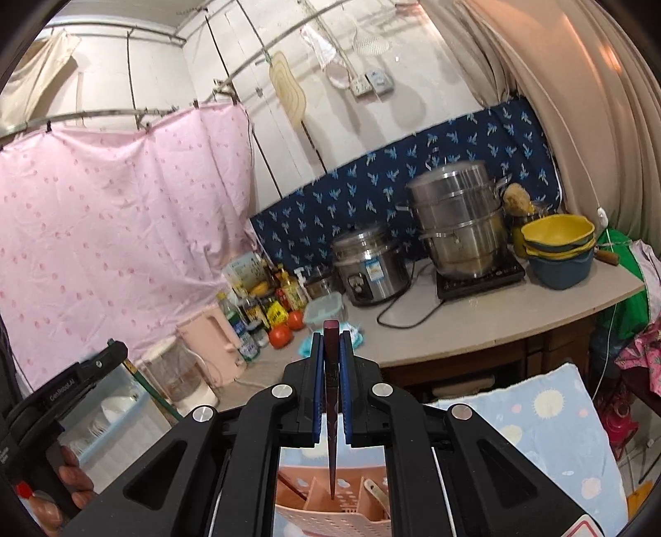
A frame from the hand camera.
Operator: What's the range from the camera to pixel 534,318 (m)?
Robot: 0.456 m
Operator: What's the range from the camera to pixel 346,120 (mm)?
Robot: 1029 mm
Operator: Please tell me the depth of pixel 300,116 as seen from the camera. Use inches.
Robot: 33.9 in
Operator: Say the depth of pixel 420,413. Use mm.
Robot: 64 mm
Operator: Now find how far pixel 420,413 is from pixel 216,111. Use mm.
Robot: 1434 mm
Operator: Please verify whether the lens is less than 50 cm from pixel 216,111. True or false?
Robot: false
